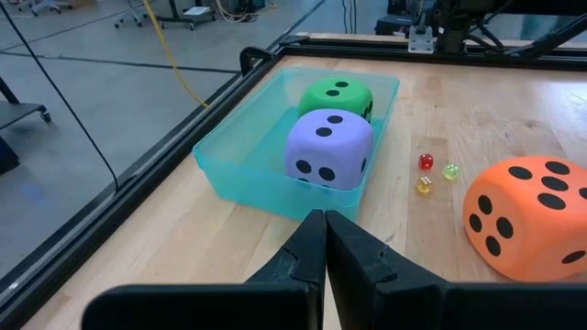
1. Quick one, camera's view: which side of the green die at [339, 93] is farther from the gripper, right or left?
Right
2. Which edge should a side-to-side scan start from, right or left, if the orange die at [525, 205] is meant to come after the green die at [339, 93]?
Left
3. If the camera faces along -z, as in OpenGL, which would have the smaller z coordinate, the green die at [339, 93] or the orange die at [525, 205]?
The green die
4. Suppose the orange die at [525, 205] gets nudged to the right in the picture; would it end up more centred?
No
